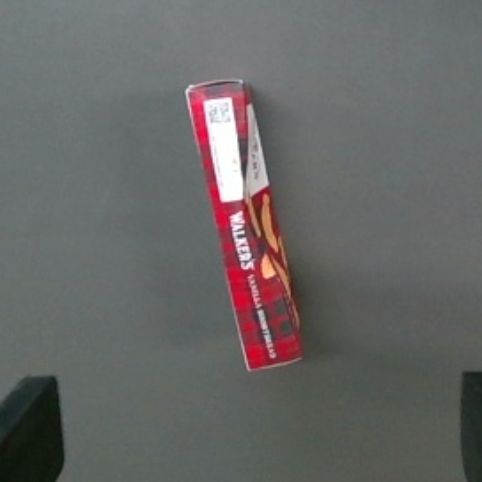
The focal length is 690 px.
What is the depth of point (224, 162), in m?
0.487
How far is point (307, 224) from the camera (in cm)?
59.7
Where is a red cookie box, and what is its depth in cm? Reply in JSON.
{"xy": [250, 227], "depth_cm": 49.4}
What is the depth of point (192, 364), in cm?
60.7
